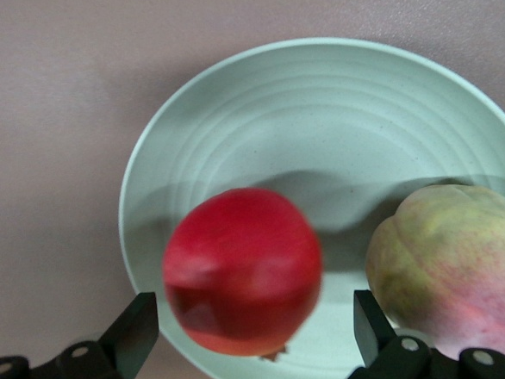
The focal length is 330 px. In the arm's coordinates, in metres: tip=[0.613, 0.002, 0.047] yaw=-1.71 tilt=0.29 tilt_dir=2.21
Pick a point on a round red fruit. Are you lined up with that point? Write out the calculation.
Round red fruit: at (244, 268)
Spot straight below the gripper: (256, 297)
Error right in the image ~ 0.002 m
Error up in the image ~ 0.031 m
Image right, in the arm's axes = (cos(yaw), sin(yaw)) = (cos(-1.71), sin(-1.71)) = (-0.139, -0.990)
Image up, in the arm's axes = (-sin(yaw), cos(yaw)) = (0.990, -0.139)
Move = error right * image right + error up * image up = 0.002 * (-0.139, -0.990) + 0.031 * (0.990, -0.139) = (0.030, -0.006) m
New position = tip + move = (0.613, 0.002) + (0.030, -0.006) = (0.643, -0.004) m
Distance to move = sqrt(0.030**2 + (-0.006)**2) = 0.031 m
Lined up (within 0.02 m)? 0.031 >= 0.02, so no
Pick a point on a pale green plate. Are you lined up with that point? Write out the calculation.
Pale green plate: at (327, 114)
Spot straight below the gripper: (256, 297)
Error right in the image ~ 0.029 m
Error up in the image ~ 0.084 m
Image right, in the arm's axes = (cos(yaw), sin(yaw)) = (cos(-1.71), sin(-1.71)) = (-0.139, -0.990)
Image up, in the arm's axes = (-sin(yaw), cos(yaw)) = (0.990, -0.139)
Move = error right * image right + error up * image up = 0.029 * (-0.139, -0.990) + 0.084 * (0.990, -0.139) = (0.079, -0.040) m
New position = tip + move = (0.613, 0.002) + (0.079, -0.040) = (0.692, -0.038) m
Distance to move = sqrt(0.079**2 + (-0.040)**2) = 0.089 m
Lined up (within 0.02 m)? 0.089 >= 0.02, so no
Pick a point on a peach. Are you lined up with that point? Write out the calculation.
Peach: at (460, 266)
Spot straight below the gripper: (256, 297)
Error right in the image ~ 0.085 m
Error up in the image ~ 0.035 m
Image right, in the arm's axes = (cos(yaw), sin(yaw)) = (cos(-1.71), sin(-1.71)) = (-0.139, -0.990)
Image up, in the arm's axes = (-sin(yaw), cos(yaw)) = (0.990, -0.139)
Move = error right * image right + error up * image up = 0.085 * (-0.139, -0.990) + 0.035 * (0.990, -0.139) = (0.023, -0.089) m
New position = tip + move = (0.613, 0.002) + (0.023, -0.089) = (0.636, -0.087) m
Distance to move = sqrt(0.023**2 + (-0.089)**2) = 0.092 m
Lined up (within 0.02 m)? 0.092 >= 0.02, so no
